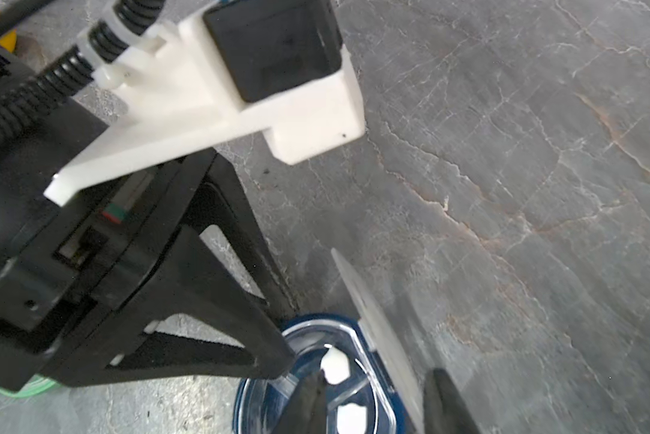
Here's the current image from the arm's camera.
the 3d offset from hand to the lid at column 365, row 429 in hand frame
A rough figure will do. -> Move 0 inches to the left, 3 inches down and 2 inches forward.
